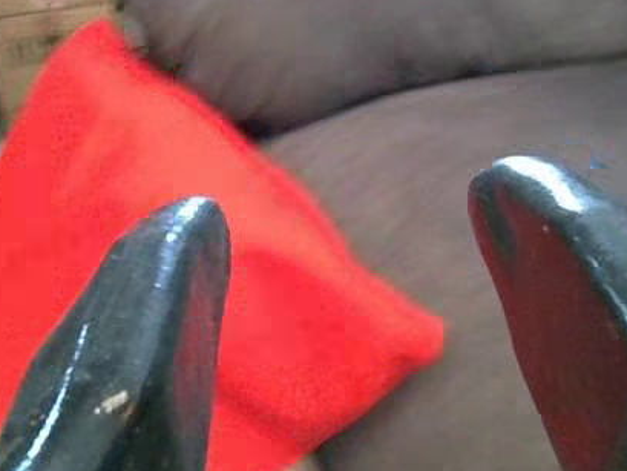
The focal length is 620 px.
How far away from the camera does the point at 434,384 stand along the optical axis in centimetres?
28.6

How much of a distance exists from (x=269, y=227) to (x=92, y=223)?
0.337 feet

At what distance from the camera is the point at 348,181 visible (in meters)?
0.366

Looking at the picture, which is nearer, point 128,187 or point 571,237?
point 571,237

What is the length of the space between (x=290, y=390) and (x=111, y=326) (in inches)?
9.04

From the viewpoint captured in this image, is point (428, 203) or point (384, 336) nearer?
point (384, 336)

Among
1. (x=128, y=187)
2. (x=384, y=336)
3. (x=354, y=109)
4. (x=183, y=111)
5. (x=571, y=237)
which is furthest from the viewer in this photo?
(x=354, y=109)

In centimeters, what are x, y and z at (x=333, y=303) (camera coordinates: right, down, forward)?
(0.9, 3.0, 27.5)

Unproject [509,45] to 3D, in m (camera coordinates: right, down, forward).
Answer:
(0.156, -0.151, 0.496)

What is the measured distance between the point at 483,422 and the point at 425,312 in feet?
0.177

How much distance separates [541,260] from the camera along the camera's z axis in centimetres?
7.9

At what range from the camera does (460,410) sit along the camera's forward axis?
278mm

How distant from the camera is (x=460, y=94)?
1.440 feet

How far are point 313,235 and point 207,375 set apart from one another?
210 mm

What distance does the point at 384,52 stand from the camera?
0.439 m

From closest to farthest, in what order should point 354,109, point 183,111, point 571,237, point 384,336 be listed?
point 571,237 → point 384,336 → point 183,111 → point 354,109

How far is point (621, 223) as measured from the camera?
2.84 inches

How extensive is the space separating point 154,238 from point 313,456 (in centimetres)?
27.3

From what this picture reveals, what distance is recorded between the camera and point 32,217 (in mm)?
370

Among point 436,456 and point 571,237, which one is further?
point 436,456

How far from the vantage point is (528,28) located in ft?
1.648

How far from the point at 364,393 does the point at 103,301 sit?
0.234 meters

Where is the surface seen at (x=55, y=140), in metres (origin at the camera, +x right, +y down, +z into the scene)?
(-0.169, -0.062, 0.399)
